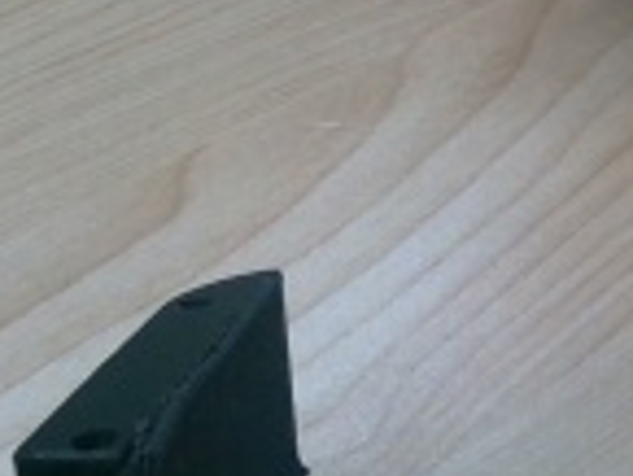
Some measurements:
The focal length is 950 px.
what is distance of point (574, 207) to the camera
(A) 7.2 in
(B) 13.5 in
A
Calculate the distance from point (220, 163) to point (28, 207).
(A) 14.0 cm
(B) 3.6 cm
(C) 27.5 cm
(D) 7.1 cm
B
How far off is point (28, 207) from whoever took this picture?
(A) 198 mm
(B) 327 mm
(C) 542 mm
A
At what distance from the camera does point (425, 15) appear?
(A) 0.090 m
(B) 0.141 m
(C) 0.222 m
C
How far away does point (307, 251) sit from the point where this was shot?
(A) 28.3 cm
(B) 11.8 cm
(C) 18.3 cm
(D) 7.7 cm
C
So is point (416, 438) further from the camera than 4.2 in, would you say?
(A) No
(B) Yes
B
